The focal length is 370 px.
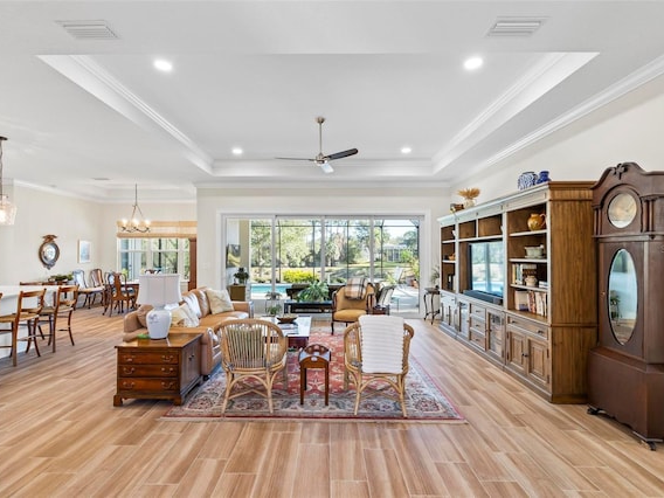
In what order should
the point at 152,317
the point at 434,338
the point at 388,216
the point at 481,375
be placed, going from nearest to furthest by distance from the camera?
the point at 152,317 < the point at 481,375 < the point at 434,338 < the point at 388,216

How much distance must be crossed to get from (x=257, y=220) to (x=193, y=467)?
246 inches

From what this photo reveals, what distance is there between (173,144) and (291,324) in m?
3.26

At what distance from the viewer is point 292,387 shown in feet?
13.3

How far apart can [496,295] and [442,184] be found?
3.54 meters

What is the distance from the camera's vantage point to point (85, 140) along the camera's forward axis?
5283 mm

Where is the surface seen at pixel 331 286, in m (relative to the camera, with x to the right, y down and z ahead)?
(-0.01, 0.84, 8.20)

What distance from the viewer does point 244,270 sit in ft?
27.6

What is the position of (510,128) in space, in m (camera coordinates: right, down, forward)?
(2.26, -1.53, 4.71)

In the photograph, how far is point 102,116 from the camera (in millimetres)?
4268

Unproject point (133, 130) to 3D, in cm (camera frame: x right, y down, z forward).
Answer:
(-258, -154, 478)

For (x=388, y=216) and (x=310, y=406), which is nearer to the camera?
(x=310, y=406)

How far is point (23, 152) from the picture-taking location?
5898 mm

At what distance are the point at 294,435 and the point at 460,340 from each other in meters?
3.96

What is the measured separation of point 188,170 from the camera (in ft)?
23.2

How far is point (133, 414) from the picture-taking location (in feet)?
11.2

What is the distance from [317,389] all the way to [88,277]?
9.17 m

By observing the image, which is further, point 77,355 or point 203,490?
point 77,355

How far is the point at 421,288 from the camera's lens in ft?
27.3

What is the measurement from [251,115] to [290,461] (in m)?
4.10

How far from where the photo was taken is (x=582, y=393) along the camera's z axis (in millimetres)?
3651

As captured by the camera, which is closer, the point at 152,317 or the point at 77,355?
the point at 152,317

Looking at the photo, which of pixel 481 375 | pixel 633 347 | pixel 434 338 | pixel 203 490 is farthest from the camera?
pixel 434 338
